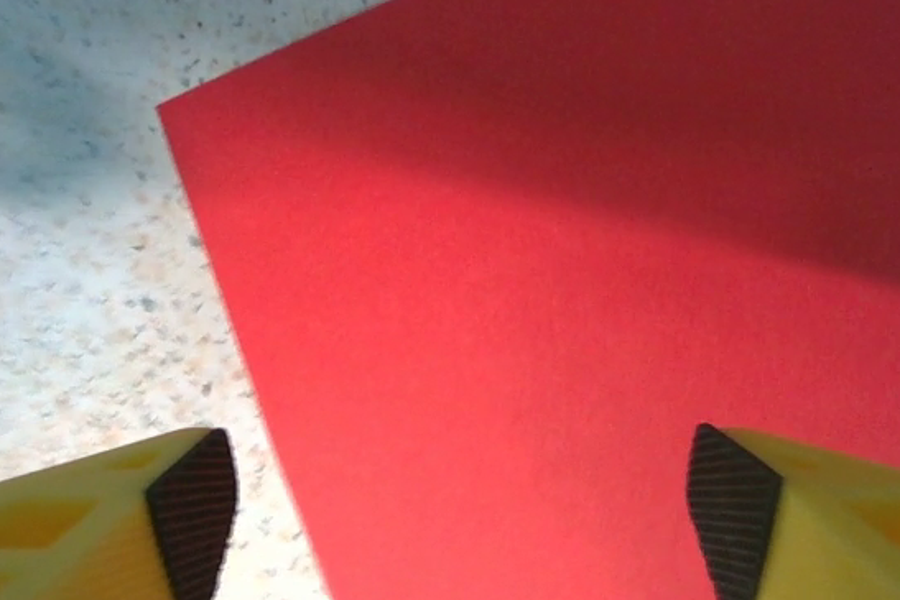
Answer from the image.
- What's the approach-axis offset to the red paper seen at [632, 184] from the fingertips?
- Along the tool axis, the red paper seen at [632, 184] sits beyond the tool tip by 0.056 metres.
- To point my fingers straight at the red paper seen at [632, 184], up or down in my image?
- In the gripper's camera frame, the direction toward the red paper seen at [632, 184] is up.
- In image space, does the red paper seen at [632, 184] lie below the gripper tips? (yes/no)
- No.
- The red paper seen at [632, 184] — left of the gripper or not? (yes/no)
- no
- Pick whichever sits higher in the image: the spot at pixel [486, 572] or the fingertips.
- In the image, the fingertips appear higher than the spot at pixel [486, 572].
